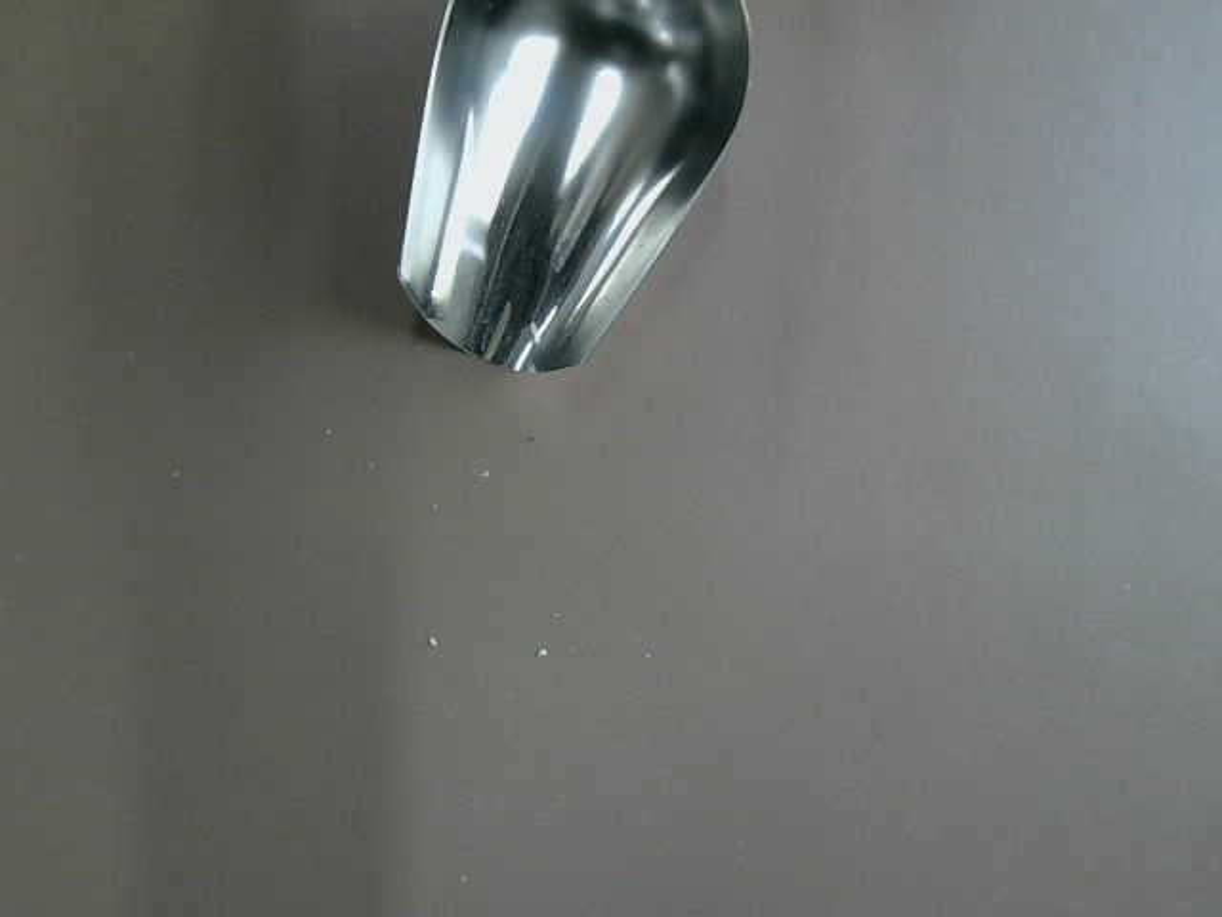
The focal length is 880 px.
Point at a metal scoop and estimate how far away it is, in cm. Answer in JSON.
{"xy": [575, 172], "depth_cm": 28.8}
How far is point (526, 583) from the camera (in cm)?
31.8
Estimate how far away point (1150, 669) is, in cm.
33.4
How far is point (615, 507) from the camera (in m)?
0.319
